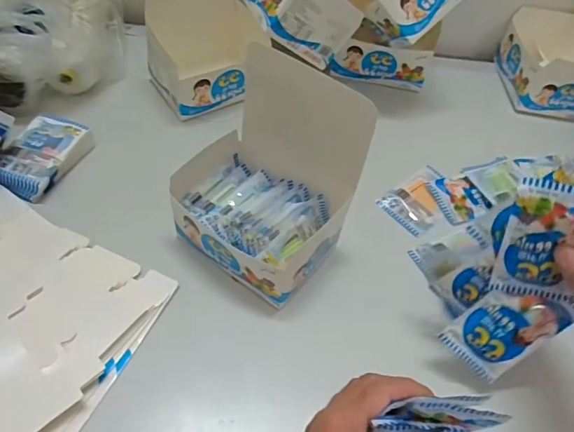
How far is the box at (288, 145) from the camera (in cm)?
43.5
